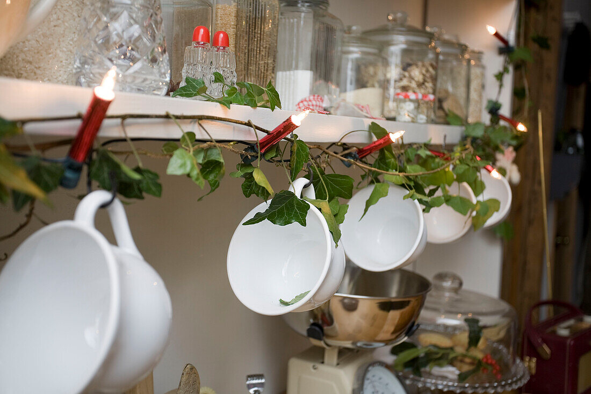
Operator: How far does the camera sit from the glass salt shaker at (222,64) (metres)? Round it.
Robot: Its depth is about 1.1 meters.
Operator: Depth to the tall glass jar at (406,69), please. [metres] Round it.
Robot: It's about 1.5 meters away.
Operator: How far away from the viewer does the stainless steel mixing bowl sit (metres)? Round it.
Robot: It's roughly 1.3 meters from the lens.
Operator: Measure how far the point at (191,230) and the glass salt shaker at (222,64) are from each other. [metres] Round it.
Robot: Just about 0.4 meters.
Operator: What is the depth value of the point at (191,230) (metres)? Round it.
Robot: The point at (191,230) sits about 1.3 meters away.
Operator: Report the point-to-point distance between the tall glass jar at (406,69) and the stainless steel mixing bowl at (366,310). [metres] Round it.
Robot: Best guess: 0.4 meters.
